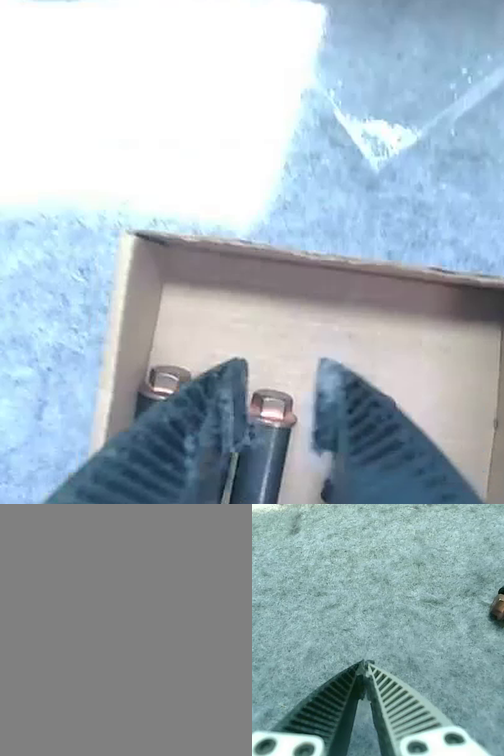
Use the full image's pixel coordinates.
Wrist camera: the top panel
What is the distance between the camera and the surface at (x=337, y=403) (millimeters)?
That's 111 mm.
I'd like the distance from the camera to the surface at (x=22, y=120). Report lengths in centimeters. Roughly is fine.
The surface at (x=22, y=120) sits about 23 cm away.
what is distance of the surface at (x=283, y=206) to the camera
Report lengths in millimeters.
It's about 227 mm away.
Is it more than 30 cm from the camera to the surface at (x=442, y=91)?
no
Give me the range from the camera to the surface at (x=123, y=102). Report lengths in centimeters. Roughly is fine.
Looks like 23 cm.
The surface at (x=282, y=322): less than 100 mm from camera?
no
